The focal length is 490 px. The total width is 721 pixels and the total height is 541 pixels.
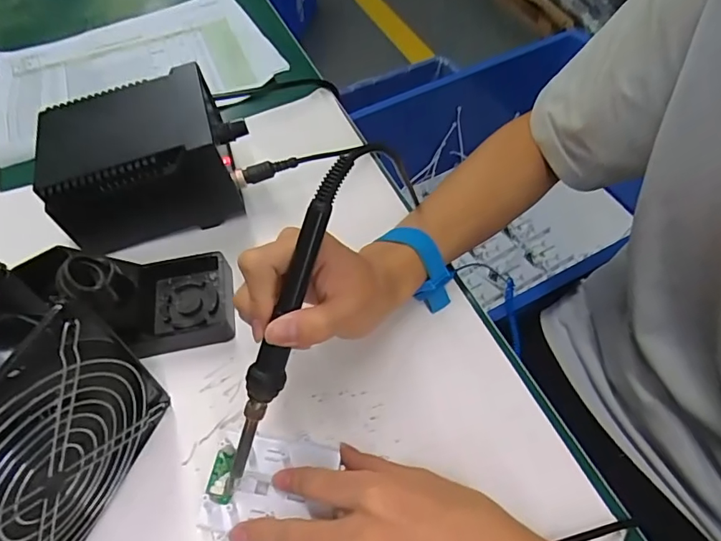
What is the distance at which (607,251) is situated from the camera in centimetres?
59.1

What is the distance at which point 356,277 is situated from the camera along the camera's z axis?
311 mm

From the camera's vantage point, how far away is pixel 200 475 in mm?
325

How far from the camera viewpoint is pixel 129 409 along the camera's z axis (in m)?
0.30

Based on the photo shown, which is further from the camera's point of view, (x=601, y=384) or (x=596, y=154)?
(x=601, y=384)

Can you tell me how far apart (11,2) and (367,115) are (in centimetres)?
51.0

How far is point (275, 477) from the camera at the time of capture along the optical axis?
306 mm

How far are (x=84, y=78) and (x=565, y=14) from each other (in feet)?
4.24

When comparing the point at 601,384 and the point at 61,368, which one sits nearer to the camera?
the point at 61,368

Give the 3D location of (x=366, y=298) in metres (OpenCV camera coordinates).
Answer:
(0.004, 0.018, 0.311)

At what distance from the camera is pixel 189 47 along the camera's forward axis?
1.934ft

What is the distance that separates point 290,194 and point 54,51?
390mm

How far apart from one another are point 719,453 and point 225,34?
0.68 metres

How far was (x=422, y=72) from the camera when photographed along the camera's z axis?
1182 mm

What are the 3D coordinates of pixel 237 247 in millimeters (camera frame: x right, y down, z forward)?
(-115, -21, 454)

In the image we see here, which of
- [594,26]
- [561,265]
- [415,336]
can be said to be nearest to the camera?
[415,336]

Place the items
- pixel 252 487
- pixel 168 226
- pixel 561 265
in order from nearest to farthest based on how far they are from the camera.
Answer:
pixel 252 487 < pixel 168 226 < pixel 561 265

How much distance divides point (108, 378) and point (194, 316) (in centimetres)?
11.6

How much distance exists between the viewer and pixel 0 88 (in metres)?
0.55

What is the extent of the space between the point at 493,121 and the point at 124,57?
0.60 meters

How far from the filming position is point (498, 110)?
0.86m

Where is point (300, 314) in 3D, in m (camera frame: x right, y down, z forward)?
(-0.033, 0.024, 0.269)
